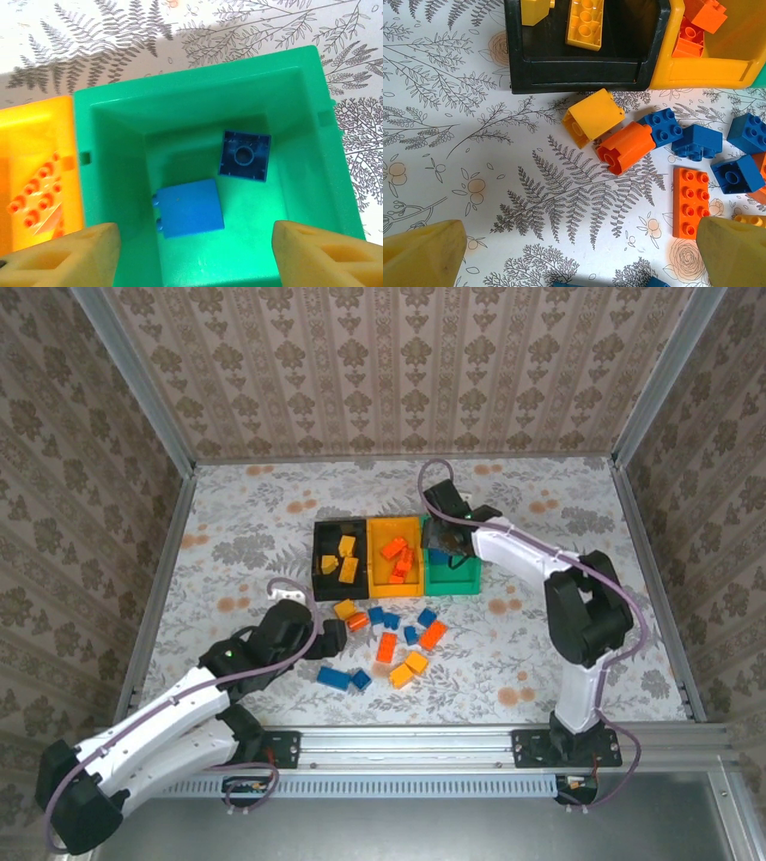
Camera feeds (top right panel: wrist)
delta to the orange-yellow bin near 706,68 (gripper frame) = right 119 millimetres; up 41 millimetres; forward 156 millimetres
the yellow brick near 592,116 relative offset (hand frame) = right 11 millimetres; up 10 millimetres; forward 109 millimetres
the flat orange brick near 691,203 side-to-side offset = right 104 millimetres
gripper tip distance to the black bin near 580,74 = 131 millimetres
